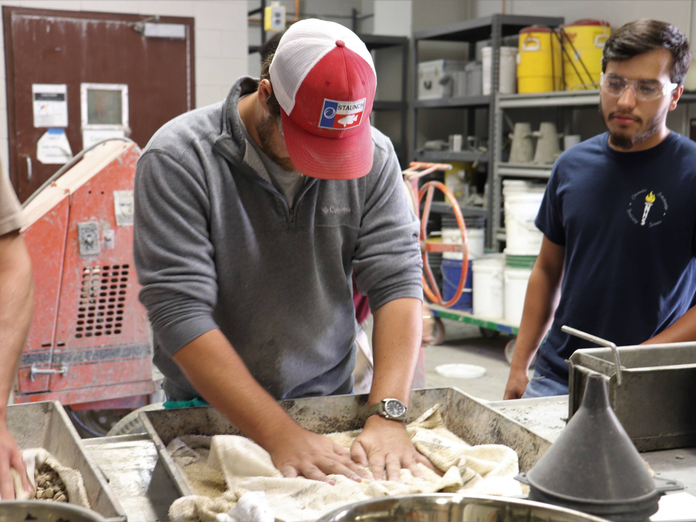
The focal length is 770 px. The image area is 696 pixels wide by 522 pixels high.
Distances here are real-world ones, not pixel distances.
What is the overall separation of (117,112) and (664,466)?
5268 mm

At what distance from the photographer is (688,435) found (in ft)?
4.84

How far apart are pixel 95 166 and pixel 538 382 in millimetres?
2042

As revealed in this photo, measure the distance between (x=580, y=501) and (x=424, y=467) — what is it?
565 millimetres

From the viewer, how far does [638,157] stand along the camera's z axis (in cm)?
214

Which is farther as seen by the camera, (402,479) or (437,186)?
(437,186)

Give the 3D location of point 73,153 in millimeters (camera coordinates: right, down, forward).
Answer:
(-2040, -801, 5775)

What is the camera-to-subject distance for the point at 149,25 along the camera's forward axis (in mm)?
5832

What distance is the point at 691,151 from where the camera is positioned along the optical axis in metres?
2.09

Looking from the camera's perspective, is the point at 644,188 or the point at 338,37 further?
the point at 644,188

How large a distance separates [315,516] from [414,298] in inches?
26.3

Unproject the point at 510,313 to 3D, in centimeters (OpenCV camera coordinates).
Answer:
(109, 36, 518)

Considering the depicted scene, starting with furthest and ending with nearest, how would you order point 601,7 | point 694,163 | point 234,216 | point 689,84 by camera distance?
point 601,7, point 689,84, point 694,163, point 234,216

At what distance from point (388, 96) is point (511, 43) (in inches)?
62.4

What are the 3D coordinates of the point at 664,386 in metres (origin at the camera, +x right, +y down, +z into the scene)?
(0.59, 0.24, 1.44)

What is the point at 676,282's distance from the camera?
2.04 meters

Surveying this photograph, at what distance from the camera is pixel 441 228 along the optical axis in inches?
273

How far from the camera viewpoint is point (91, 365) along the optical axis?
324cm

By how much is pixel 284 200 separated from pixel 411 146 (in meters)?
5.43

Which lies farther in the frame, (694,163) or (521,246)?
(521,246)

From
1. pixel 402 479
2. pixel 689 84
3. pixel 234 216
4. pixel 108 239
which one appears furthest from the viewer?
pixel 689 84

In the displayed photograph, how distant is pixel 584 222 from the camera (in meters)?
2.15

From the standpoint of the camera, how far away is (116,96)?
5852 mm
